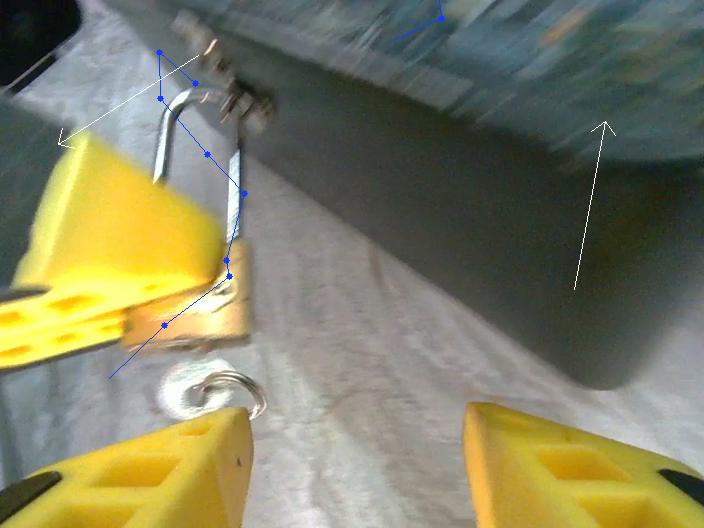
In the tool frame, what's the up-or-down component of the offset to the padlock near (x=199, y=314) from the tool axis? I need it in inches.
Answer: 0.7 inches up
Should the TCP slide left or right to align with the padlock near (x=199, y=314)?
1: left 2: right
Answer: 1
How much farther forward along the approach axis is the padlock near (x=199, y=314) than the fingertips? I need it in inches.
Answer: 0.7 inches
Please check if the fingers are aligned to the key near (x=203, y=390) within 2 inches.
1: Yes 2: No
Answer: 2
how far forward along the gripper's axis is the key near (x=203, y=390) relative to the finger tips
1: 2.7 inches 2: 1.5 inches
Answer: 1
